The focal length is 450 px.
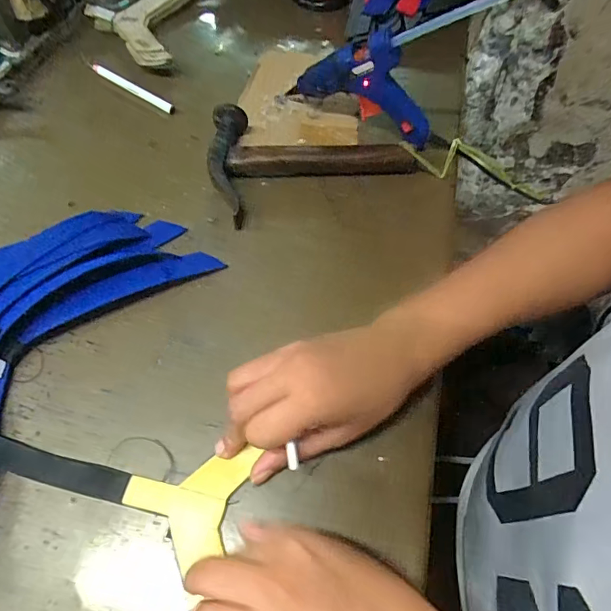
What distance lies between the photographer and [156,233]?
37.6 cm

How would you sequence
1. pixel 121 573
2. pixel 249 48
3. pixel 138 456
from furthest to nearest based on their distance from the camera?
pixel 249 48 > pixel 138 456 > pixel 121 573

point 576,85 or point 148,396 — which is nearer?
point 148,396

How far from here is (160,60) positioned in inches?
18.35

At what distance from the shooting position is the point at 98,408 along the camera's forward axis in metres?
0.306

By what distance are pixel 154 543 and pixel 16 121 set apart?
425 millimetres

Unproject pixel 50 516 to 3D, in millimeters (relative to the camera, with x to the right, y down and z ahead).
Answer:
(-153, 127, 271)

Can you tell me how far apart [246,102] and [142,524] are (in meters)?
0.407

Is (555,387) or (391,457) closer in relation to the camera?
(555,387)

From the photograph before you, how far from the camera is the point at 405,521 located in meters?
0.279

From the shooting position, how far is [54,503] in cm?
27.4

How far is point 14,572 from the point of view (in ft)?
0.846

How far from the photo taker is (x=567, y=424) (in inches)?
9.52

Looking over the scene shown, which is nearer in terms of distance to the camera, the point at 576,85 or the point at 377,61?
the point at 377,61

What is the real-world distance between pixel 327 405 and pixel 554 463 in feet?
0.424

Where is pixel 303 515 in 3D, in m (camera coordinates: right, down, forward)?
(-0.001, 0.129, 0.278)

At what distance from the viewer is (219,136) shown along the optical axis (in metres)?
0.402

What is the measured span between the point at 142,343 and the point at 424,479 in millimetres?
217

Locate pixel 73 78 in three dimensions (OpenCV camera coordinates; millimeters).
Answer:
(-247, -242, 481)

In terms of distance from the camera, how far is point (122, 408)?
306 millimetres

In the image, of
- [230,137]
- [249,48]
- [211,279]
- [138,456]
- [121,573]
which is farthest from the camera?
[249,48]

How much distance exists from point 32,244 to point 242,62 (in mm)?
305

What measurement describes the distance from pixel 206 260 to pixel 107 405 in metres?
0.132
